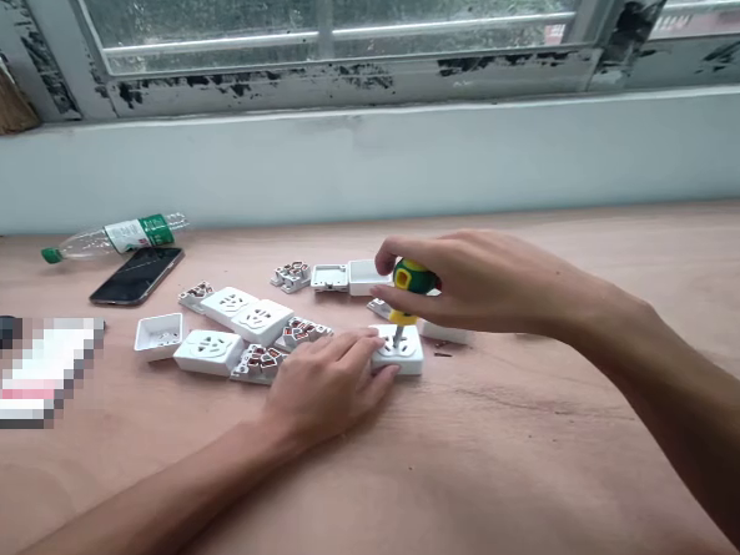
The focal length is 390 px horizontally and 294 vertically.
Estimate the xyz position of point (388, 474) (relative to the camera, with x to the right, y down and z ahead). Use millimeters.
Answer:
(13, 197, 298)

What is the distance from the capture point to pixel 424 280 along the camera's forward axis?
0.262 meters

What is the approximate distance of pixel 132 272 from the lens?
1.737 feet

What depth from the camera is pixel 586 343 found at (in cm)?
22.4

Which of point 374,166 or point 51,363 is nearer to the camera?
point 51,363

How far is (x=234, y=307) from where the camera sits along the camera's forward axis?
16.89 inches

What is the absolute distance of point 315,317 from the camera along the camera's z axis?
472mm

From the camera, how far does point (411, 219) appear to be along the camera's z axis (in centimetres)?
73.7

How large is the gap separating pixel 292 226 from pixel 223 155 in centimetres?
19.3

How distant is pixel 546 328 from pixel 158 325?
14.80 inches

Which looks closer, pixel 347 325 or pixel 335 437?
pixel 335 437

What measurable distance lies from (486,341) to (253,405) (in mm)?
249

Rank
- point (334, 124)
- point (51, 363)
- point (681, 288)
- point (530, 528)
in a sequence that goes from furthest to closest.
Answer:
point (334, 124) → point (681, 288) → point (51, 363) → point (530, 528)

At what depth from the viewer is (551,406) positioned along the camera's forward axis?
1.190 feet

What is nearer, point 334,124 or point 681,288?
point 681,288

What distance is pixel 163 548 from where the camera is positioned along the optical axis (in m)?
0.215

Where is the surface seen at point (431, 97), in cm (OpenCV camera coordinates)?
(8.7, -36.0, 63.0)

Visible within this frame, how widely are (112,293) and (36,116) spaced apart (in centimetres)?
43.1

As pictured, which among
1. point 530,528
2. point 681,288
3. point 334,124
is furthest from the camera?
point 334,124

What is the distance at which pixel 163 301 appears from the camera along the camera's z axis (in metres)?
0.479

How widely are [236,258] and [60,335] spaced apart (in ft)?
0.866

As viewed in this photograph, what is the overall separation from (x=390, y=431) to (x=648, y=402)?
181mm

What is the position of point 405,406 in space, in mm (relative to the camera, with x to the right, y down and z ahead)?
(29, 150, 351)
